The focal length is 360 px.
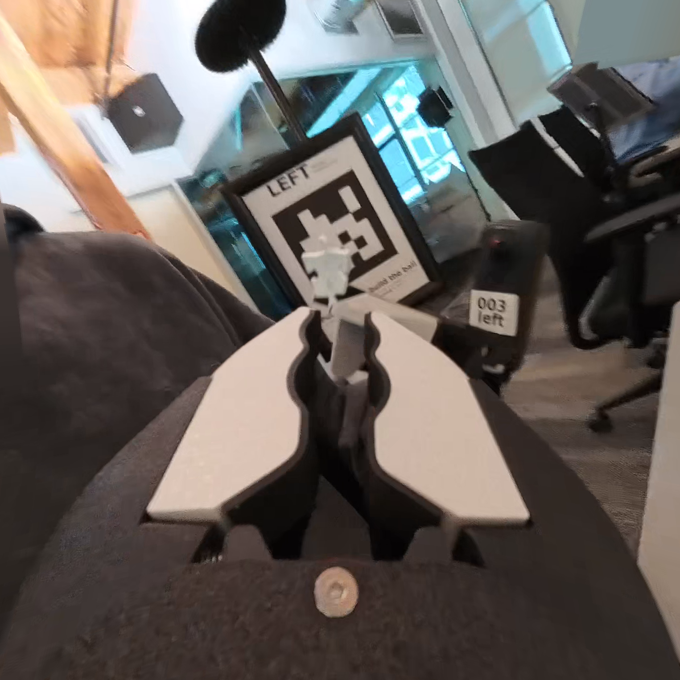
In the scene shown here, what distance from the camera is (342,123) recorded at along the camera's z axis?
0.566 m

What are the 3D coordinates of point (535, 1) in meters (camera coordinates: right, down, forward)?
(1.961, -3.396, 3.631)

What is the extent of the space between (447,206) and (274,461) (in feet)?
17.366

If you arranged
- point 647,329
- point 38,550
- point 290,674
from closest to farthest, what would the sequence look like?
point 290,674
point 38,550
point 647,329

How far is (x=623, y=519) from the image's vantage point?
0.945m

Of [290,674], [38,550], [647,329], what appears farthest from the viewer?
[647,329]

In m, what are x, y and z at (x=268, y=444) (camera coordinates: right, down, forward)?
(-0.015, 0.022, 0.075)

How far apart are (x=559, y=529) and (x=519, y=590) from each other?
1.7 cm

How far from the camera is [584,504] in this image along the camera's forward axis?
0.064m

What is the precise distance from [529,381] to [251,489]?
1.930 meters

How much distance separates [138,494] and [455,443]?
62 mm

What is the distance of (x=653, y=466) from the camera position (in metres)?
0.308

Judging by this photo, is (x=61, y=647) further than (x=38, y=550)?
No

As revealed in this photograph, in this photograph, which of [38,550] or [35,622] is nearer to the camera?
[35,622]

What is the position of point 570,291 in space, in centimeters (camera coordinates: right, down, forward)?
(62.7, -13.2, 97.7)

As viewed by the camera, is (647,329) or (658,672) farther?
(647,329)

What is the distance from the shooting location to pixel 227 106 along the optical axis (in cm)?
285.9

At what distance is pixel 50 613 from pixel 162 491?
0.067ft

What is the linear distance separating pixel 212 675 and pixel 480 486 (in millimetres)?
50

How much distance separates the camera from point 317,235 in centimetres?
57.6

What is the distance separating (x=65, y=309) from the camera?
0.926 feet

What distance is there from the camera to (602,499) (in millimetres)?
1026

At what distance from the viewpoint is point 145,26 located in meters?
2.916
